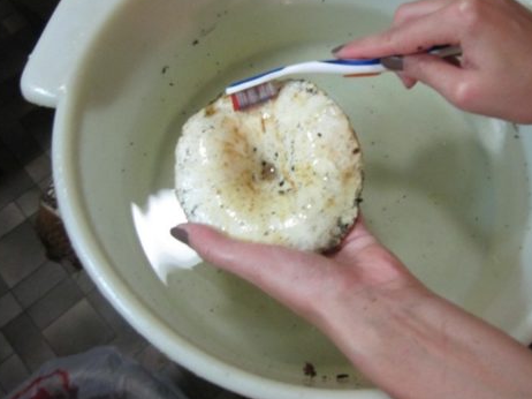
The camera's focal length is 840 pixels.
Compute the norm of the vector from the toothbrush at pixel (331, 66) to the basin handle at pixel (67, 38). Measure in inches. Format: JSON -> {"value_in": 7.2}
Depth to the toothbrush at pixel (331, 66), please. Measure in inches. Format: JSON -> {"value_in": 22.0}
